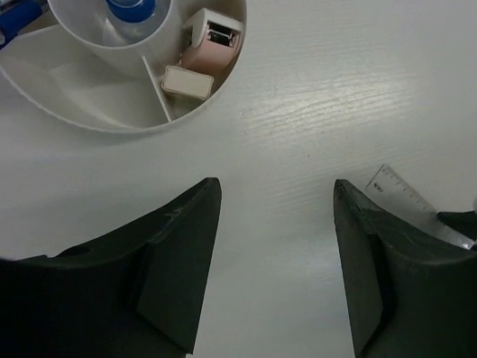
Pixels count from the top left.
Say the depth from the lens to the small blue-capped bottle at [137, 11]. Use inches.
I'd estimate 6.9 in.
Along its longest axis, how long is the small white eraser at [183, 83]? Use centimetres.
close to 3.0 cm
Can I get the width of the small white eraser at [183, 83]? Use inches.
It measures about 0.7 in.
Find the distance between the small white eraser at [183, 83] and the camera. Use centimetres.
22.4 cm from the camera.
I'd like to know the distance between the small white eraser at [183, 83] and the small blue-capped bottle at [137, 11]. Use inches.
I get 2.2 in.
